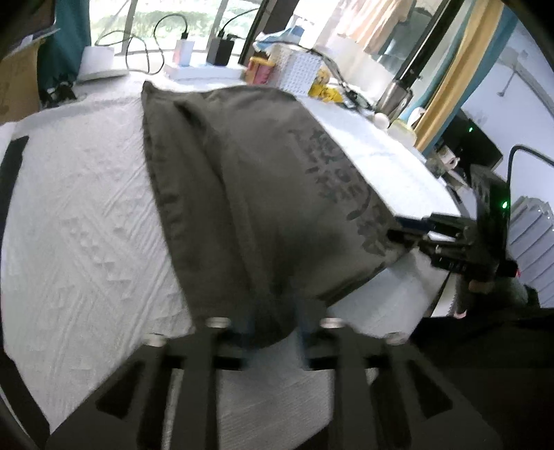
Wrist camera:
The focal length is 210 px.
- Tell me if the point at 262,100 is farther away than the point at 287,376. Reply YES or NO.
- YES
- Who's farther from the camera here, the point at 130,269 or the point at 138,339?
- the point at 130,269
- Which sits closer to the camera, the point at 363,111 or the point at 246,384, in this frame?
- the point at 246,384
